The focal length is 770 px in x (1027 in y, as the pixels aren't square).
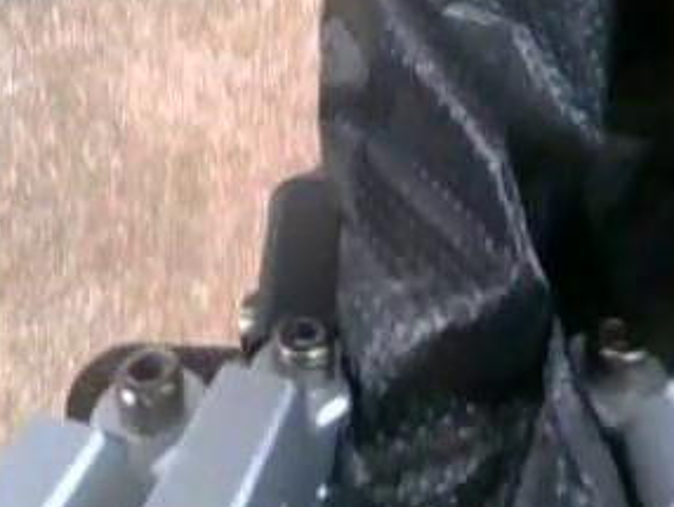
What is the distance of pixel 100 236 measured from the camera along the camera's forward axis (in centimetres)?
37.5

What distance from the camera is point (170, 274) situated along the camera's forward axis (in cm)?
36.9

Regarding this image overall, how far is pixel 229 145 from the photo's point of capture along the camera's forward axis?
15.20 inches

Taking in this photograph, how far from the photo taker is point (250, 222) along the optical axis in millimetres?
375

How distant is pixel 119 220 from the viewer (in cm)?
37.7

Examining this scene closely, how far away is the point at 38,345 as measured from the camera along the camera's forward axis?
1.188ft

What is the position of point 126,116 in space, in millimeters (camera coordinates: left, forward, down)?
(108, 391, -53)

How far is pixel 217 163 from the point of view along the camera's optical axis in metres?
0.383

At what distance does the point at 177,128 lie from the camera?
0.389m

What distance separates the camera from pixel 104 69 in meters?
0.398

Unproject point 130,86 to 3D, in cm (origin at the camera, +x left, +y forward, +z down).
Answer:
(10.7, 39.5, -6.5)
